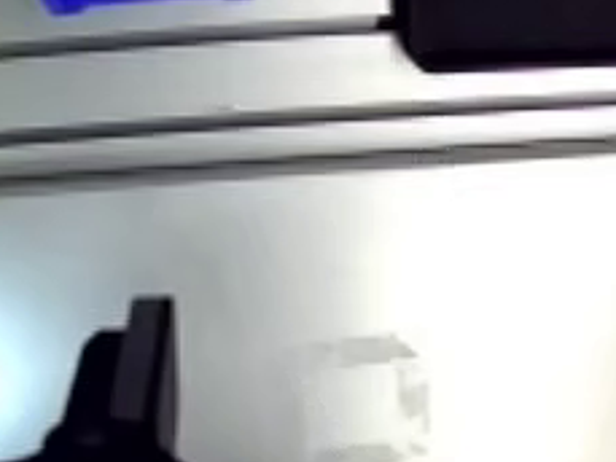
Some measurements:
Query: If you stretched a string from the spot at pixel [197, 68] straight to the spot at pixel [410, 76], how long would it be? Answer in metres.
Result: 0.118 m
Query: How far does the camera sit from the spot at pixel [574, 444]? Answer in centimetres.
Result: 67.1 cm
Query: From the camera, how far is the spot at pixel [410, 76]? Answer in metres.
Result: 0.569 m
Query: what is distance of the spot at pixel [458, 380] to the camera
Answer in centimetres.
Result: 63.8 cm
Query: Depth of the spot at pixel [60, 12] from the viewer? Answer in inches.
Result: 19.3 in
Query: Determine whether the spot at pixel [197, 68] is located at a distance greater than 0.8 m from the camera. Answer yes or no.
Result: No
